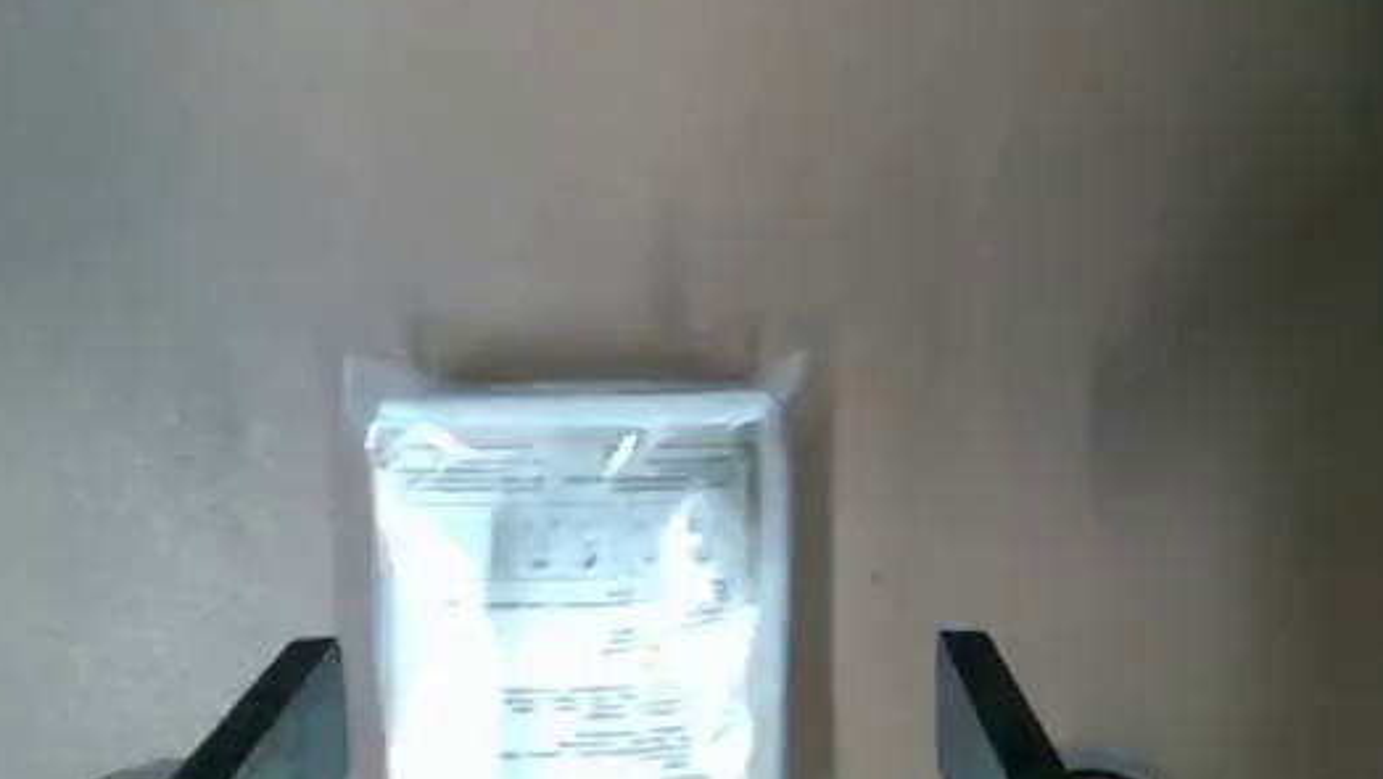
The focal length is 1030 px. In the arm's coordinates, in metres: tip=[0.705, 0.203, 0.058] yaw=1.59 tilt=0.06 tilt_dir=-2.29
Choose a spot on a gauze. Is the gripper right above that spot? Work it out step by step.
Gauze: pixel (576, 640)
Where the gripper would land: (668, 563)
Offset right in the picture ≈ -0.018 m
Offset up in the picture ≈ -0.015 m
Picture right, in the arm's axes = (cos(yaw), sin(yaw)) = (cos(1.59), sin(1.59)) = (-0.019, 1.000)
Picture up, in the arm's axes = (-sin(yaw), cos(yaw)) = (-1.000, -0.019)
Move = offset right * picture right + offset up * picture up = -0.018 * (-0.019, 1.000) + (-0.015) * (-1.000, -0.019) = (0.015, -0.018) m
Target = tip + move = (0.705, 0.203) + (0.015, -0.018) = (0.720, 0.185) m
Distance to move = sqrt(0.015^2 + (-0.018)^2) = 0.023 m
Lined up (within 0.02 m)? 0.023 >= 0.02, so no
